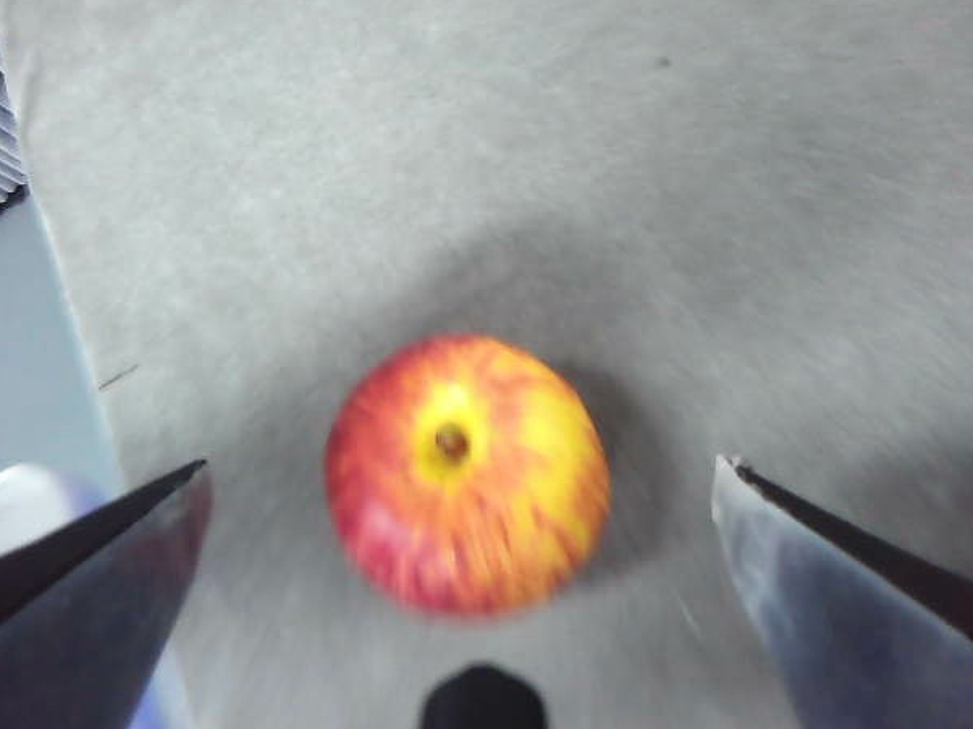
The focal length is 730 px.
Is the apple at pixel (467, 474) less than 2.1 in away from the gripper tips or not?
Yes
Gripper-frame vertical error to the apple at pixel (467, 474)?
Down: 0.8 in
